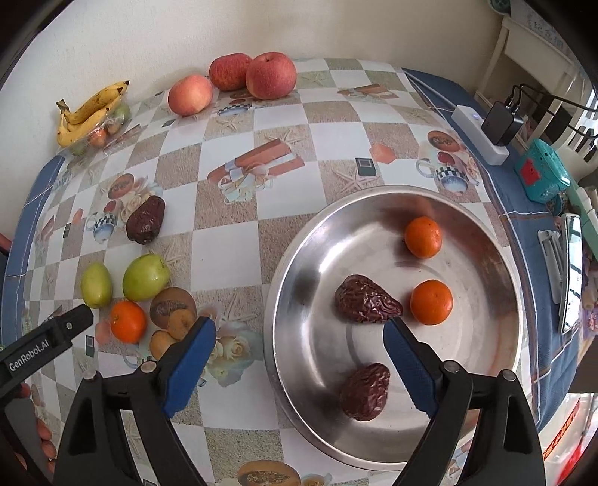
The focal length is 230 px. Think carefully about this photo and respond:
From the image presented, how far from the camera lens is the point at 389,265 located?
0.18 metres

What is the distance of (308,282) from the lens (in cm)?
17.4

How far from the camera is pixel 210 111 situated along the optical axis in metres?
0.27

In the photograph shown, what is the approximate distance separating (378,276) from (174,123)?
1.136ft

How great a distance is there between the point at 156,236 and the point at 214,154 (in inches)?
4.37

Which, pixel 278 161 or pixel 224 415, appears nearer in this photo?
pixel 224 415

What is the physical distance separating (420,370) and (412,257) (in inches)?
5.34

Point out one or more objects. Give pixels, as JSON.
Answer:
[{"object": "steel bowl", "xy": [486, 359]}, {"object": "power strip", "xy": [482, 131]}, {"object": "teal box", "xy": [542, 176]}]

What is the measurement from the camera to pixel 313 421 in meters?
0.12

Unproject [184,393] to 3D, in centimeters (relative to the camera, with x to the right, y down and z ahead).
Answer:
(-4.3, 5.3, 6.9)

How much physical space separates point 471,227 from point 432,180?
75 millimetres

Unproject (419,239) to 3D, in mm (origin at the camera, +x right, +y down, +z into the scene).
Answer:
(98, -14, 166)

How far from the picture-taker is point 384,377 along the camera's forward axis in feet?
0.44

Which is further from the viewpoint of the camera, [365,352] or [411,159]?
[411,159]

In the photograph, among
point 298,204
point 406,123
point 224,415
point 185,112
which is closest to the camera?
point 224,415

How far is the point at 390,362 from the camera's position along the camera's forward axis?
157 millimetres

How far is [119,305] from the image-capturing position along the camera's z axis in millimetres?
151

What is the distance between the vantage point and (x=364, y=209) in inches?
6.98
